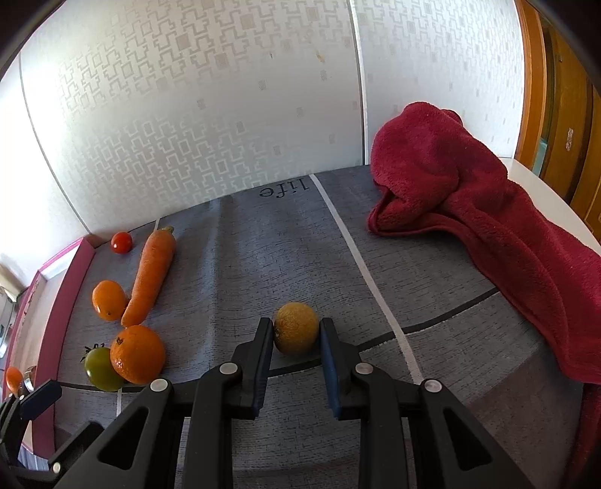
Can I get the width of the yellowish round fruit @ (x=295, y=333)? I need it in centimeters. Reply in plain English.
Side to side, the width of the yellowish round fruit @ (x=295, y=333) is about 2.2 centimeters.
